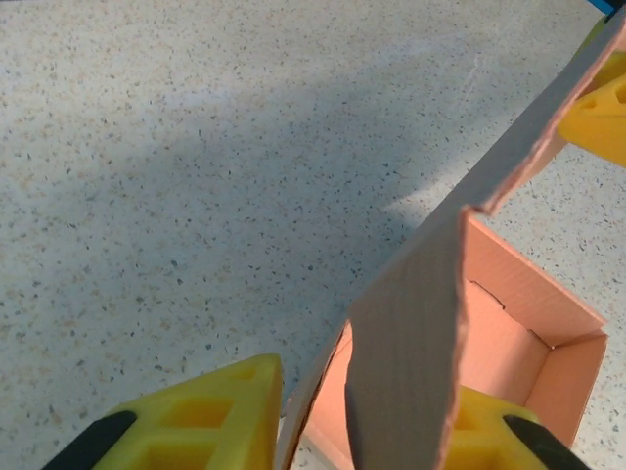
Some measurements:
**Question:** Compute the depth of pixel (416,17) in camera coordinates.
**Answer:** 42.1 cm

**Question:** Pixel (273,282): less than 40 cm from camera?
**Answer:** yes

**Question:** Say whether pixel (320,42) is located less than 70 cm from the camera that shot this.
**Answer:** yes

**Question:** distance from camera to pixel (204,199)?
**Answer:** 24.4 cm

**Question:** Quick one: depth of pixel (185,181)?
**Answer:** 24.7 cm

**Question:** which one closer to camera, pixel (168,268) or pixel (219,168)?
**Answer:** pixel (168,268)

